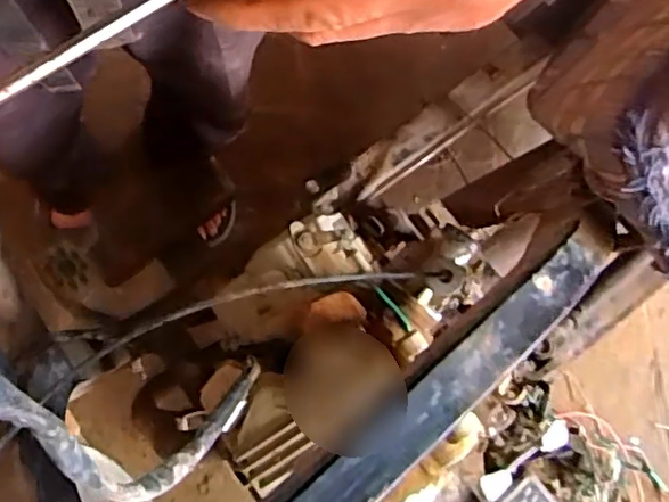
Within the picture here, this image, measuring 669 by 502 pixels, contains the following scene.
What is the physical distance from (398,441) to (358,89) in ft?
3.12

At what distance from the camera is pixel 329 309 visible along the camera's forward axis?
632mm

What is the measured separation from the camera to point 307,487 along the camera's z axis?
0.46 metres

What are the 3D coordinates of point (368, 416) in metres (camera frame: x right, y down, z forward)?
(0.020, 0.115, 0.507)

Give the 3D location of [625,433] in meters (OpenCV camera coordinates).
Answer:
(0.495, 0.313, 1.348)

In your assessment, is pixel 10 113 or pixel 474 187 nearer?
pixel 10 113

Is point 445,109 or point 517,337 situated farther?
point 445,109

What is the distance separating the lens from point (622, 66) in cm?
62.6

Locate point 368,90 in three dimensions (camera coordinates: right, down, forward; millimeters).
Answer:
(60, -311, 1316)

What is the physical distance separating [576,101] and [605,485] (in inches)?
33.48

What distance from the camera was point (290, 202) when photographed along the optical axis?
1.24 metres

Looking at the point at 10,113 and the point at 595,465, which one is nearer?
the point at 10,113

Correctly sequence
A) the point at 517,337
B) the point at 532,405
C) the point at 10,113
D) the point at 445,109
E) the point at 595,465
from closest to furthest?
the point at 517,337 < the point at 10,113 < the point at 532,405 < the point at 445,109 < the point at 595,465

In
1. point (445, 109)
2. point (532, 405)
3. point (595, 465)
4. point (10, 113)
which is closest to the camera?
point (10, 113)

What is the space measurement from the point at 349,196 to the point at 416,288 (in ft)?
1.28

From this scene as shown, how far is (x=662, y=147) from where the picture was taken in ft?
1.87

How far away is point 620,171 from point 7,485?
20.30 inches

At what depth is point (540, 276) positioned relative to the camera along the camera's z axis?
0.55 metres

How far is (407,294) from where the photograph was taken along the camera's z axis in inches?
25.80

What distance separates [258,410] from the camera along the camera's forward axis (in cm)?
58.0

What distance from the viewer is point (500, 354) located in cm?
52.2

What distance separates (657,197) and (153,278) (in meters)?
0.92

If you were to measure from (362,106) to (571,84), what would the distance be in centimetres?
67.5
